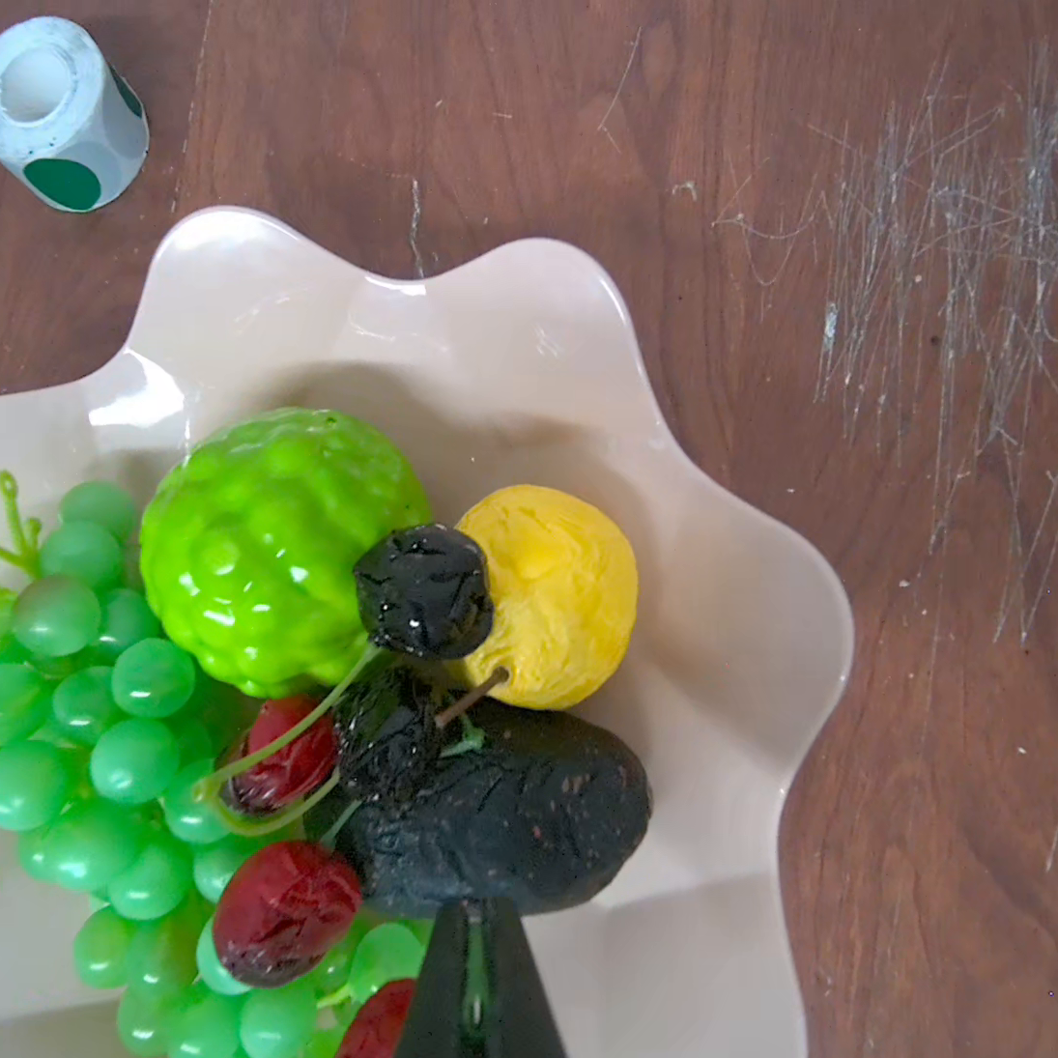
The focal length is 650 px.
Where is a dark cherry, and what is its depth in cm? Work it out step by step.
Pixel: (423, 591)
Edges: (413, 528), (435, 661)
Apparent span = sqrt((435 - 413)**2 + (661 - 528)**2) = 135 px
True span ~ 2.6 cm
Distance from the camera = focal length * true span / apparent span = 650 * 2.6 / 135 = 12.5 cm
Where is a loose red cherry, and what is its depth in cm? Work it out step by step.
Pixel: (283, 910)
Edges: (239, 869), (325, 955)
Apparent span = sqrt((325 - 239)**2 + (955 - 869)**2) = 122 px
True span ~ 2.6 cm
Distance from the camera = focal length * true span / apparent span = 650 * 2.6 / 122 = 13.9 cm
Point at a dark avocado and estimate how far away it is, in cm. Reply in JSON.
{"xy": [510, 814], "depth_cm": 14.9}
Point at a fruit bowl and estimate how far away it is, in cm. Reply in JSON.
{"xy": [288, 301], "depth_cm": 18.1}
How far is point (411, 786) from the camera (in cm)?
14.3
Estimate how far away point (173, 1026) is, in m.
0.16
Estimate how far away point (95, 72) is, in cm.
23.0
